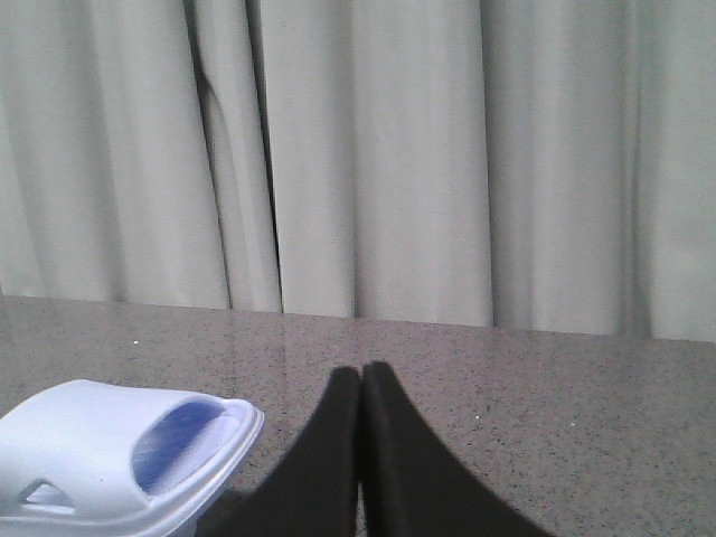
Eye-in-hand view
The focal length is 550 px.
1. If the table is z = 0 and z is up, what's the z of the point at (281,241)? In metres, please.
Measured up from the table, the point at (281,241) is at 0.094 m.
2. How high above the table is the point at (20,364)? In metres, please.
Measured up from the table, the point at (20,364) is at 0.000 m.
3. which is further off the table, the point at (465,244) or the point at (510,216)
The one that's higher is the point at (510,216).
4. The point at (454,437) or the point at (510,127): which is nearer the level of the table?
Of the point at (454,437) and the point at (510,127), the point at (454,437) is lower.
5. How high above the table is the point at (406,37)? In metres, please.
Measured up from the table, the point at (406,37) is at 0.322 m.
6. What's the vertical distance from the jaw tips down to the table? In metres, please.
To bring its tips level with the table, the hand must descend 0.179 m.
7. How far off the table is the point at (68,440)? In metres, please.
The point at (68,440) is 0.096 m above the table.
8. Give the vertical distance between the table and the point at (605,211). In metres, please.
Relative to the table, the height of the point at (605,211) is 0.136 m.
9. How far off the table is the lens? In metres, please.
The lens's height over the table is 0.238 m.
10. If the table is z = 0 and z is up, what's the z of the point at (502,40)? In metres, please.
Relative to the table, the height of the point at (502,40) is 0.314 m.
